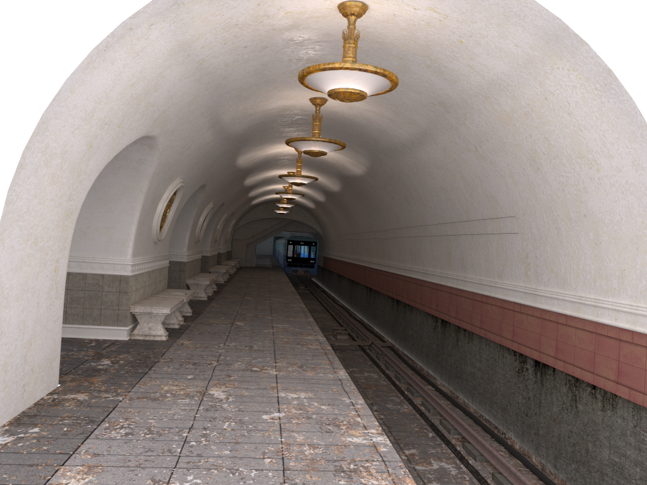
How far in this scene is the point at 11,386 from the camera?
463 centimetres

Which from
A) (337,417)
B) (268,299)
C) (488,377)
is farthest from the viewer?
(268,299)

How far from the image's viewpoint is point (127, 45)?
4.60m

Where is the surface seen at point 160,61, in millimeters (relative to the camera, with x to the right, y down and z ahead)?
(-1559, -1728, 5348)

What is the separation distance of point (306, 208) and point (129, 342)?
77.7 feet

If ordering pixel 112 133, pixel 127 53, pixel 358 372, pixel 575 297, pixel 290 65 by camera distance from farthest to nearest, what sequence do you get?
pixel 358 372 > pixel 290 65 > pixel 575 297 > pixel 112 133 > pixel 127 53

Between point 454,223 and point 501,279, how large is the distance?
2034 millimetres

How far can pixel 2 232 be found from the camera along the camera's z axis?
4215mm

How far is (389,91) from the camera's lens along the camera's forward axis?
577 cm

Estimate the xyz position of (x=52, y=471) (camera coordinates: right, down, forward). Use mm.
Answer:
(-1791, 1515, 3707)

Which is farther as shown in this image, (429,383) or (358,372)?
(358,372)

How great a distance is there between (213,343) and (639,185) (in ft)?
20.1

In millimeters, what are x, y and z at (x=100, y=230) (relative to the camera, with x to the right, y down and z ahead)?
(-3349, -175, 8402)

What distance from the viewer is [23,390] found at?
487cm

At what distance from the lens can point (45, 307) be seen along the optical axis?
207 inches

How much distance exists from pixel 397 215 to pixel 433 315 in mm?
3161

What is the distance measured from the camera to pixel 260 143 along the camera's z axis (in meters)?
12.5

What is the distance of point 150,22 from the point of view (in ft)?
14.9

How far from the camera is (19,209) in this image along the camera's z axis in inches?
174

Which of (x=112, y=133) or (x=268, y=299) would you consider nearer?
(x=112, y=133)

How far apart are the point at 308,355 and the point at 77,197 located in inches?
157

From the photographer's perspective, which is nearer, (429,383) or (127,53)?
(127,53)

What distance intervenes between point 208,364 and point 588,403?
178 inches
